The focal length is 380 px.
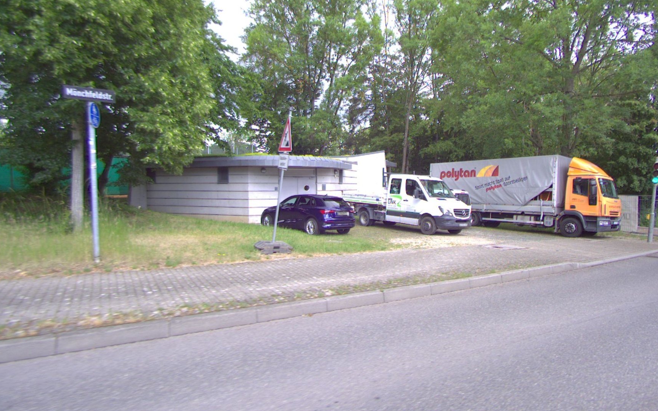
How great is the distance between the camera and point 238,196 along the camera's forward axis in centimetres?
1785

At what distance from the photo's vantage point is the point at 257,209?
17.9m

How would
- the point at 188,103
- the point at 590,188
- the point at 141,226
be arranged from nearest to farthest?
the point at 188,103, the point at 141,226, the point at 590,188

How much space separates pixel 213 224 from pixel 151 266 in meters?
4.65

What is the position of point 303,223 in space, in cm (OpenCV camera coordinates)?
(-90, 61, 1341)

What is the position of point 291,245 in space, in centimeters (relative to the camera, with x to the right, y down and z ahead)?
(-87, 87, 864)

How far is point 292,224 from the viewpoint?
1431 cm

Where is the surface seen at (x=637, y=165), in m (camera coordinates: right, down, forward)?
(21.53, -2.66, 25.86)

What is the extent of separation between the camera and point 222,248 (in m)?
7.86

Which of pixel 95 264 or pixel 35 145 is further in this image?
pixel 35 145

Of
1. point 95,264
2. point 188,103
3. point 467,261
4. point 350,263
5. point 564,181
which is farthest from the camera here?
point 564,181

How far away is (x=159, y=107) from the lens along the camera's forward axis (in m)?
8.12

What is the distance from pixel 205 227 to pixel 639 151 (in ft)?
90.7

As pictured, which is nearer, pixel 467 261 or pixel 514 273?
pixel 514 273

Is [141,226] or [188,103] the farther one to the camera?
[141,226]

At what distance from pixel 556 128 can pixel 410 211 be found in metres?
10.8

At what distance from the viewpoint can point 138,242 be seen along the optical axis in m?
7.17

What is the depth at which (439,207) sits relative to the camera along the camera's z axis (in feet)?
46.5

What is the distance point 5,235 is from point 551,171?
62.4ft

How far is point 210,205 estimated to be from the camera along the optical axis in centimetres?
1845

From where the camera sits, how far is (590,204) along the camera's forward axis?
15.8 metres

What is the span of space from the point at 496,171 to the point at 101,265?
17808mm

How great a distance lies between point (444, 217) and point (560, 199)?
7013 mm
